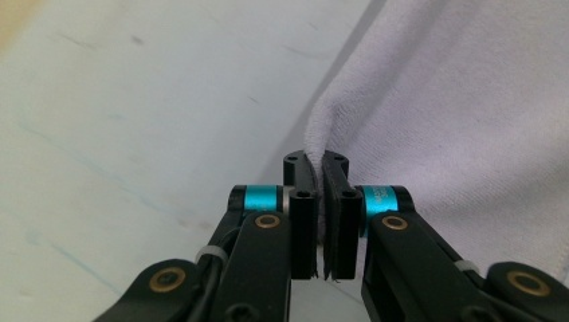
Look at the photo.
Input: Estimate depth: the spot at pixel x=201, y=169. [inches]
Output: 7.2
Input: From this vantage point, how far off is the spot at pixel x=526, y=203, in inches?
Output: 5.7
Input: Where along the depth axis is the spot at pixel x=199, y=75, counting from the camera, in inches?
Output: 7.7
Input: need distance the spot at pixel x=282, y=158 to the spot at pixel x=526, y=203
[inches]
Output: 5.1
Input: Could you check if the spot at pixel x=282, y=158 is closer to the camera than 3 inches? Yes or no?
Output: No
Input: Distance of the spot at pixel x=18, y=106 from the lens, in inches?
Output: 8.2
